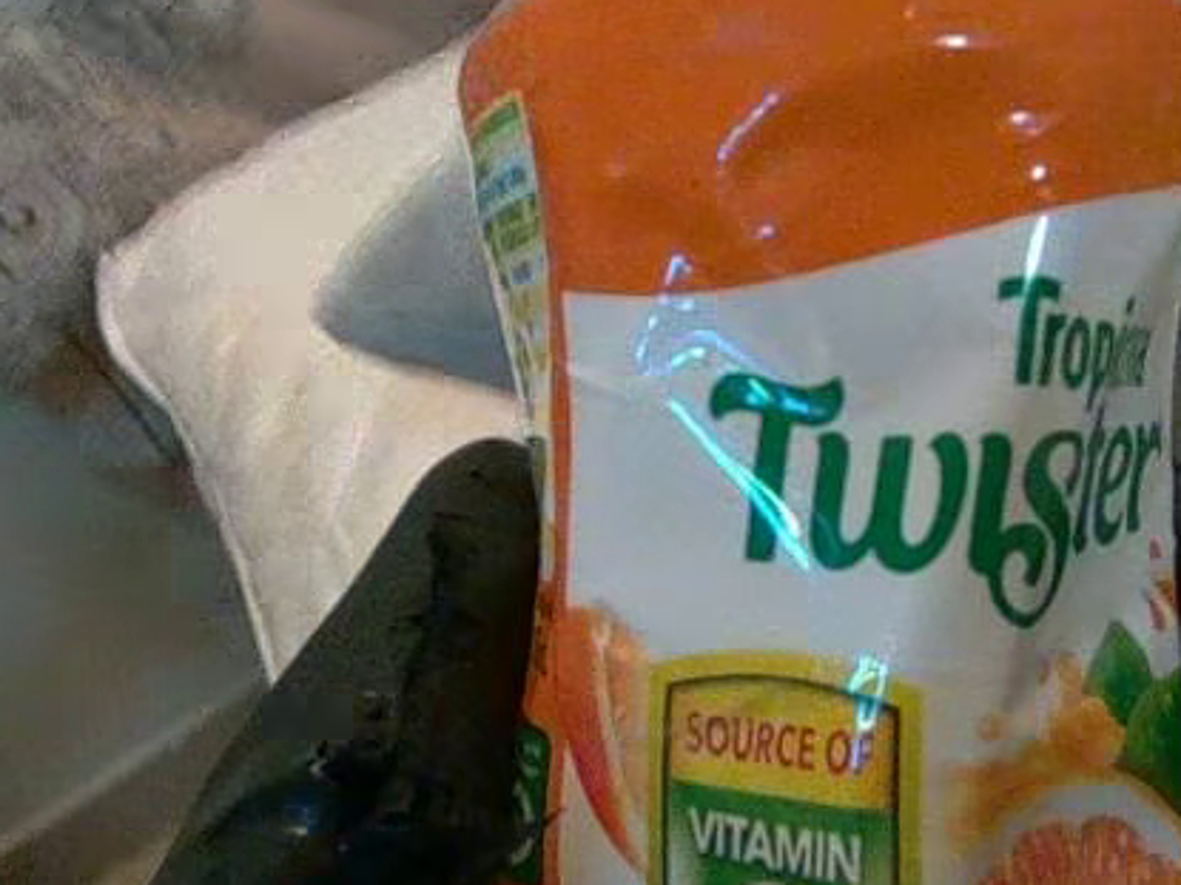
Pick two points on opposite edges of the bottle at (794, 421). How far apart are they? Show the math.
Physical size ≈ 3.9 cm
Edge pixels: (533, 421), (1168, 421)
Size in pixels = 1168 − 533 = 635 px
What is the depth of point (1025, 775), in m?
0.064
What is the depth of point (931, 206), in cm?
6.4
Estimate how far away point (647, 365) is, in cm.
6.7
